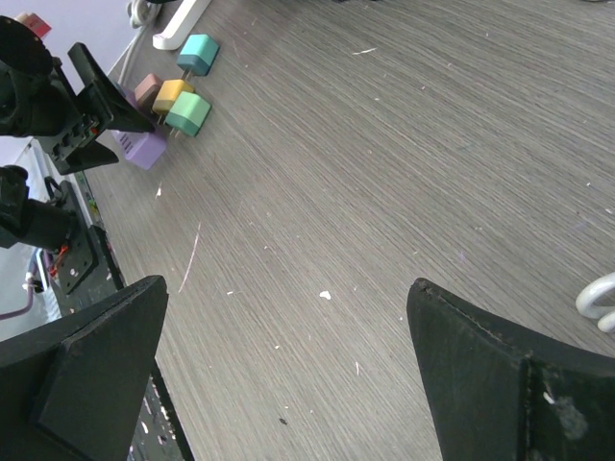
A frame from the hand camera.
Does the surface at (241, 265) or the surface at (328, 407) sit farther from the camera?
Answer: surface at (241, 265)
At what distance from the camera does the surface at (177, 431) appear in cm? Number only.
Answer: 38.7
Need depth of the surface at (197, 65) from the camera. Answer in cm. Number only.
Answer: 52.4
